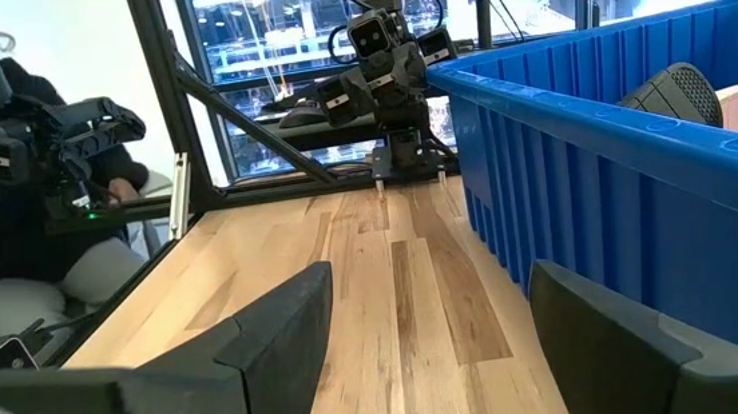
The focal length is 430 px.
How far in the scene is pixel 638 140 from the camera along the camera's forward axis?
6.35 inches

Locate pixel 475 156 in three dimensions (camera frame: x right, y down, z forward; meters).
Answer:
(0.113, -0.053, 0.453)

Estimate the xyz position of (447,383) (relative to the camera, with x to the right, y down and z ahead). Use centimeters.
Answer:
(6.0, 13.5, 32.9)

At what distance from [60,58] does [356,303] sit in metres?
2.535

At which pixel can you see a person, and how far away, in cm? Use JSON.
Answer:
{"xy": [123, 167], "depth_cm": 86.2}

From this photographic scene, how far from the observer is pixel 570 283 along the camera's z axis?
8.7cm

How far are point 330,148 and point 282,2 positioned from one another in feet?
8.284

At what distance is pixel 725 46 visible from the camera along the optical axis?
0.538 metres

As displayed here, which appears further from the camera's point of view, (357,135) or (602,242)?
(357,135)

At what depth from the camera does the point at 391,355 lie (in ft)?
1.210

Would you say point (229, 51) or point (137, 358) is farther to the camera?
point (229, 51)

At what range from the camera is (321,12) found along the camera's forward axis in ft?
10.378

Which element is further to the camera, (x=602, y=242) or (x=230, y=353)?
(x=602, y=242)

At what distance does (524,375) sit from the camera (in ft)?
1.059

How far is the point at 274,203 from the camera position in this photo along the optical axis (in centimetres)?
80.7

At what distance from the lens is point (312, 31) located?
10.539 ft

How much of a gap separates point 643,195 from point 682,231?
0.027 m

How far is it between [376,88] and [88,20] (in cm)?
237.1
